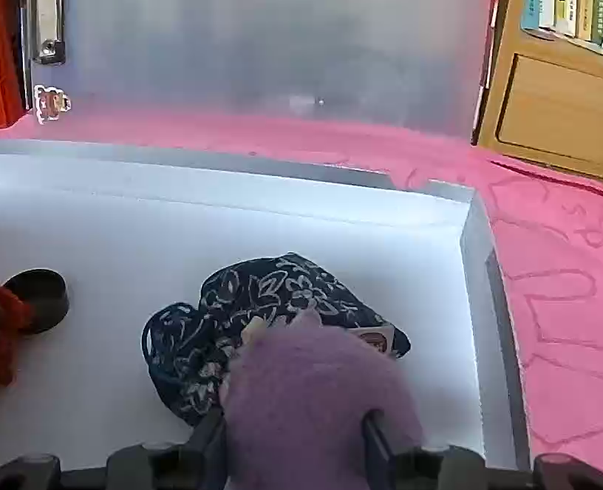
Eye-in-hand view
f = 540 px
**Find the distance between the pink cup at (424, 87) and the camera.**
The camera can't see the pink cup from here.

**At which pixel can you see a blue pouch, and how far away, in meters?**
(228, 307), 0.184 metres

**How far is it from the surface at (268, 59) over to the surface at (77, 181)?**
0.156 metres

